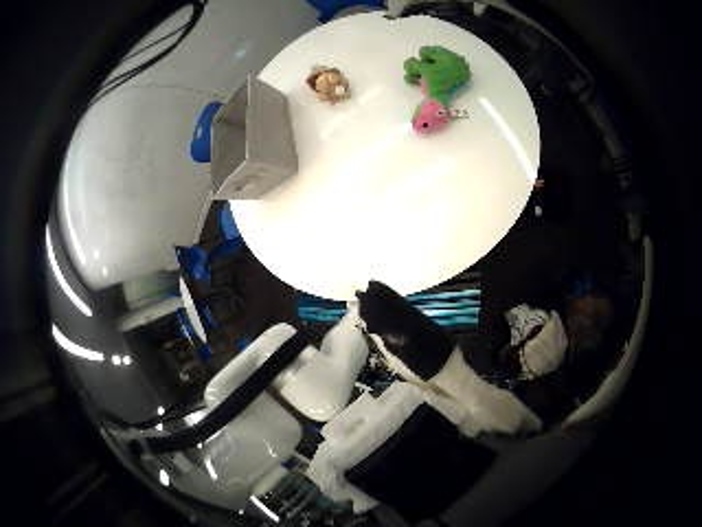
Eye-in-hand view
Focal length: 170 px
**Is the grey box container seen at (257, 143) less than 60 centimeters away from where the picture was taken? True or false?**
True

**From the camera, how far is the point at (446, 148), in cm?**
25.7 centimeters

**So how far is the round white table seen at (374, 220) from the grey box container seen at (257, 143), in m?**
0.323 meters

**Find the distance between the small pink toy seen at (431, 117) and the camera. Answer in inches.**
8.5 inches

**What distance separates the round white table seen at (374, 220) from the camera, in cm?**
36.2 centimeters

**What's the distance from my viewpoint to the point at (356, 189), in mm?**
364 millimeters

